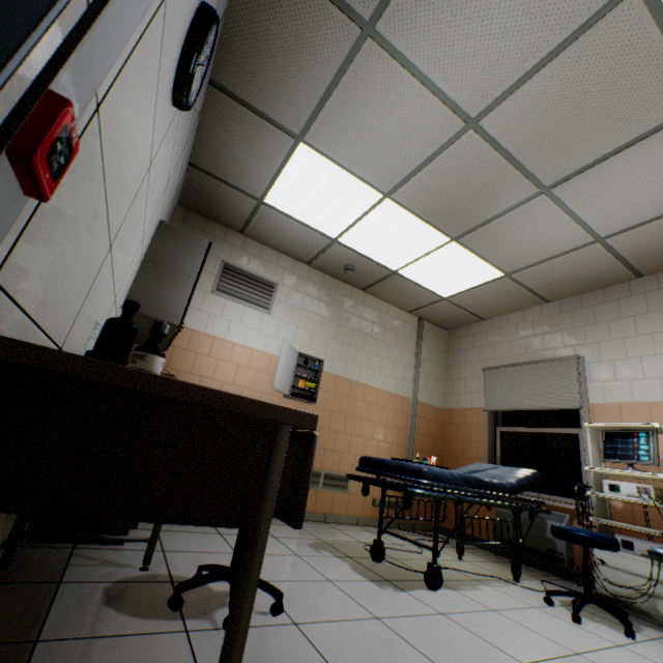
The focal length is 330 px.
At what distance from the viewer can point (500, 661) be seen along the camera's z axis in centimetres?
158

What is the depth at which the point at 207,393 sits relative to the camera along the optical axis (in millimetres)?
768

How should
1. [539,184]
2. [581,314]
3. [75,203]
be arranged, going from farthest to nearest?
[581,314]
[539,184]
[75,203]

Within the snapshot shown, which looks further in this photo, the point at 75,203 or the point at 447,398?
the point at 447,398

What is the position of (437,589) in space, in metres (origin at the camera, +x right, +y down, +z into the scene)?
(0.78, 1.89, 2.42)

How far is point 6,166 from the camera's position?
0.52 meters

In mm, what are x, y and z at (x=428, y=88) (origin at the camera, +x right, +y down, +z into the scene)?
(692, -1736, 2369)

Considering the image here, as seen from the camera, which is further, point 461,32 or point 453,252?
point 453,252

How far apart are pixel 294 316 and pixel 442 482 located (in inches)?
110

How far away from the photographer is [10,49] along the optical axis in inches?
19.1

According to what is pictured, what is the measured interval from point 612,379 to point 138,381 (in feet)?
15.6

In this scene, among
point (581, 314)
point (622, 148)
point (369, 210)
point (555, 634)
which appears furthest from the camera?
point (581, 314)

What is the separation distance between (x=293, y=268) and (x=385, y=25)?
298 centimetres

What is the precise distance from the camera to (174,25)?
1176mm

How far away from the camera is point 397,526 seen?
15.3 feet

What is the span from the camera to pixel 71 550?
1.92 m

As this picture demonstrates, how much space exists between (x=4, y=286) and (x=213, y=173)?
324 cm

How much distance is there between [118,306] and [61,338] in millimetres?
1255

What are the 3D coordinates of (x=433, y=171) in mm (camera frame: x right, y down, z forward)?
(920, -1444, 2990)

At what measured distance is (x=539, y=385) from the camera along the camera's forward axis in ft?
14.3

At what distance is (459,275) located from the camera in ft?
14.5

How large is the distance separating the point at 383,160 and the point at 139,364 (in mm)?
2862

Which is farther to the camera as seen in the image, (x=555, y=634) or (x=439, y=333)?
(x=439, y=333)
